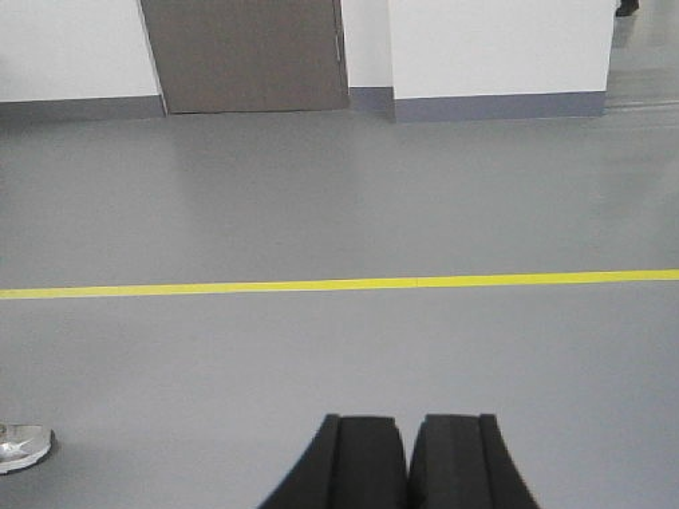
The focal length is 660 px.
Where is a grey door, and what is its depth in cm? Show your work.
Pixel: (245, 54)
Edges: (153, 56), (344, 56)
Size in pixels = 344 - 153 = 191 px
Physical size ≈ 92.4 cm
Depth = focal length · physical size / size in pixels = 660 · 92.4 / 191 = 319.3 cm
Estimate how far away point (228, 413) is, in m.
1.445
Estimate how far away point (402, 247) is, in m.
2.054
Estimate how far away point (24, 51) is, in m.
3.193
